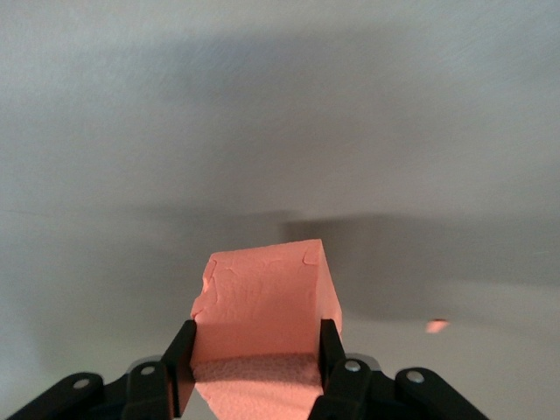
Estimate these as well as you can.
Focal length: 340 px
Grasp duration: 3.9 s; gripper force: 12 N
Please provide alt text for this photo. A robotic gripper holds a salmon-orange block above a plain grey surface with a small orange fragment nearby.
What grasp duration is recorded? The recorded grasp duration is 3.9 s.
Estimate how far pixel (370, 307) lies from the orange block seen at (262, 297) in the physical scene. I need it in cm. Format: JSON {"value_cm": 11.1}
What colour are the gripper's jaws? Black
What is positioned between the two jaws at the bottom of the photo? A foam-like block
